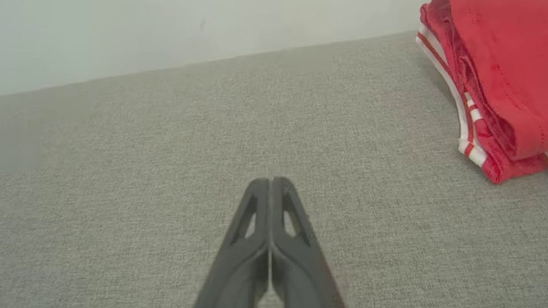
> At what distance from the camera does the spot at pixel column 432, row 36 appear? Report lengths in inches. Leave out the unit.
11.4
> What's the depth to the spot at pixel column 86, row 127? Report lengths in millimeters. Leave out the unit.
336
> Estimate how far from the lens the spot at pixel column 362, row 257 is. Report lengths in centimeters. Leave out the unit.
18.9
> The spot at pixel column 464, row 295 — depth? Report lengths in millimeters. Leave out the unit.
167
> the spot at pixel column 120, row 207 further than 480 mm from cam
No
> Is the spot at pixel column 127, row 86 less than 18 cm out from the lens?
No
